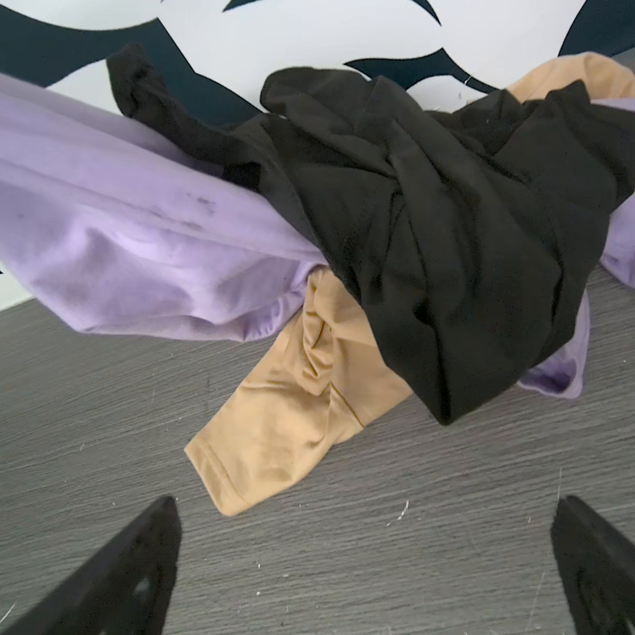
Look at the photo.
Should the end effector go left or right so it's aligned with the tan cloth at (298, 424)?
Left
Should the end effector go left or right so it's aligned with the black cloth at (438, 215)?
Right
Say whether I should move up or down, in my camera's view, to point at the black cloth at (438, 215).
Up
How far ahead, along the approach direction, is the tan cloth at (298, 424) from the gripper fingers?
Approx. 5.9 inches
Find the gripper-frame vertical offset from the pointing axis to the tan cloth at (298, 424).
Down by 4.7 inches
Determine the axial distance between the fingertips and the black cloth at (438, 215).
Approx. 5.5 inches
